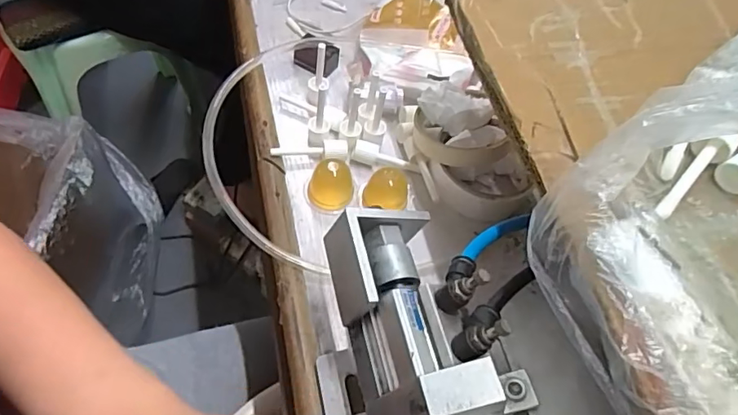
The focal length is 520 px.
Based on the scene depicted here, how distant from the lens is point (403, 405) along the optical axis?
0.264 m

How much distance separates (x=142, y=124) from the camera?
54.91 inches

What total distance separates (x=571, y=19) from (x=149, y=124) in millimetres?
1277

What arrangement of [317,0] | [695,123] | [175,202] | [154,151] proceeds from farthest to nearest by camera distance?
[154,151], [175,202], [317,0], [695,123]

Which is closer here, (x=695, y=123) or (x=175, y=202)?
(x=695, y=123)

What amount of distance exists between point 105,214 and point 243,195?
0.351 metres

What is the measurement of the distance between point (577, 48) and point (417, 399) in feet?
0.787

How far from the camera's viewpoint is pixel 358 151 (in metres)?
0.444

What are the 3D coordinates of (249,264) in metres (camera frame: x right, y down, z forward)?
(-0.255, 0.121, 1.089)

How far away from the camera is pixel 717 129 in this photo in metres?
0.240

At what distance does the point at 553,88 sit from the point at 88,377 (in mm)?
289

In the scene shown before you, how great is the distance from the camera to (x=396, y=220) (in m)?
0.330

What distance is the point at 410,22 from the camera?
494mm

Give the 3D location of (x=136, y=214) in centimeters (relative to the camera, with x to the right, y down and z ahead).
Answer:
(-38.9, 1.1, 84.2)

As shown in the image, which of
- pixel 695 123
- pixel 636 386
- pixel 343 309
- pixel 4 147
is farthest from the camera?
pixel 4 147

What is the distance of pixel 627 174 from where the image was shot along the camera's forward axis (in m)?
0.251

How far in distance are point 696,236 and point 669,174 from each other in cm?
3.6

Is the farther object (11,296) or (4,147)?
(4,147)

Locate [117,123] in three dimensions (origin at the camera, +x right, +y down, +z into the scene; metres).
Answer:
(-0.699, -0.233, 1.384)

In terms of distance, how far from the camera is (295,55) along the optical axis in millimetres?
494

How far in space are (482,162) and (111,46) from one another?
30.84 inches

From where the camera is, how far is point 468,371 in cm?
25.3

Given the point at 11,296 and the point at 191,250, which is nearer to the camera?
the point at 11,296
